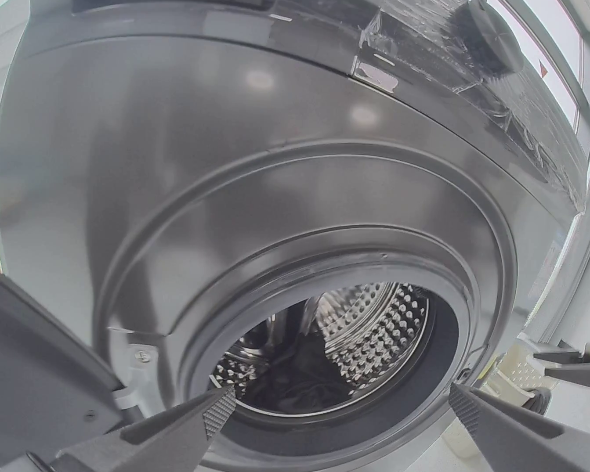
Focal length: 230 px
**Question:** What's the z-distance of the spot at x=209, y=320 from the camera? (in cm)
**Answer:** 14.0 cm.

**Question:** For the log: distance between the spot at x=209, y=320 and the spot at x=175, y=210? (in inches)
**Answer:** 2.8 in.

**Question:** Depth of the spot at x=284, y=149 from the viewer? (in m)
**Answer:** 0.115 m.

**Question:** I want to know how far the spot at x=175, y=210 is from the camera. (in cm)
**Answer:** 11.6 cm.

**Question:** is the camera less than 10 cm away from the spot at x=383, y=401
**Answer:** Nope.

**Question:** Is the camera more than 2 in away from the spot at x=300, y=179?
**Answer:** Yep.

